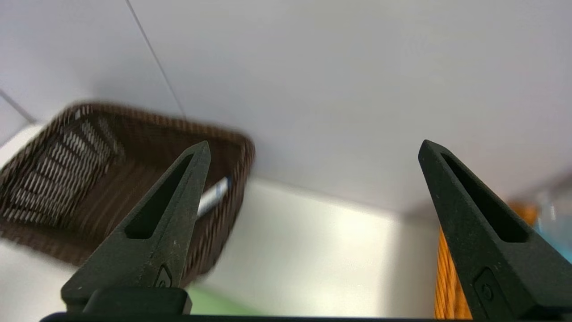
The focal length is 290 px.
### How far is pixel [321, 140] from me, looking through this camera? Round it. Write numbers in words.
thirty-three centimetres

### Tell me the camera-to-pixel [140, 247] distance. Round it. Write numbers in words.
seven centimetres

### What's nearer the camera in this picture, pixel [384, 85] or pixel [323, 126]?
pixel [384, 85]

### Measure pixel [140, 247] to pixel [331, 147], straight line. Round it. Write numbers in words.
twenty-eight centimetres

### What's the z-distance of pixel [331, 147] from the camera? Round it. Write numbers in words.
thirty-three centimetres

